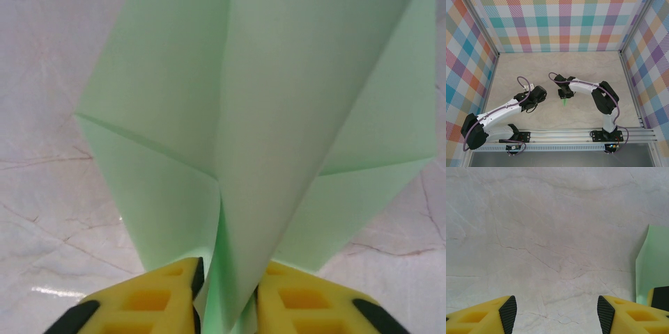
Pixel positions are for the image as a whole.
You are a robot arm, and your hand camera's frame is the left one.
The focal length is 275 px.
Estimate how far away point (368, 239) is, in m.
0.102
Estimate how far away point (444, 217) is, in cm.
9.7
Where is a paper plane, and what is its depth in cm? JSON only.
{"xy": [279, 104], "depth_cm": 9.0}
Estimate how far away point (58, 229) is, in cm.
11.0
